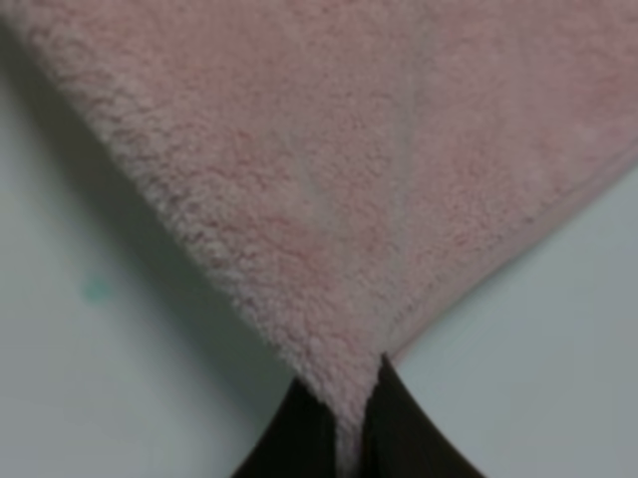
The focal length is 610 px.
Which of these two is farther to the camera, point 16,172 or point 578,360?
point 578,360

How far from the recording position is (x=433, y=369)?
0.728 feet

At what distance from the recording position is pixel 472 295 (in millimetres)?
220

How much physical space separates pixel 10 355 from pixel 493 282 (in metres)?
0.163

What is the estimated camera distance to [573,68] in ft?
0.726

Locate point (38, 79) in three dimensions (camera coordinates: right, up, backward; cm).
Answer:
(-8.3, 4.8, -18.0)

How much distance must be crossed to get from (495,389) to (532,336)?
24 millimetres

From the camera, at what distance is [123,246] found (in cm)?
19.2

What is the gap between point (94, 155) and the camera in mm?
186

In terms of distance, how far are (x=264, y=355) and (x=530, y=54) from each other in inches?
5.57

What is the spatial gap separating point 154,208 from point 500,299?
0.417 ft

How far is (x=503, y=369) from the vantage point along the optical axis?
229mm

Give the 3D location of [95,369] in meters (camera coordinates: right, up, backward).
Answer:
(-0.072, -0.041, -0.195)

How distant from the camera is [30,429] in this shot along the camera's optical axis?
193 mm

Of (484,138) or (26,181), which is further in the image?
(484,138)

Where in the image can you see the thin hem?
[498,263]

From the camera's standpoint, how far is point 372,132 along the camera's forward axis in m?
0.199

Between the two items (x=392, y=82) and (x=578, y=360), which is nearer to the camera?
(x=392, y=82)
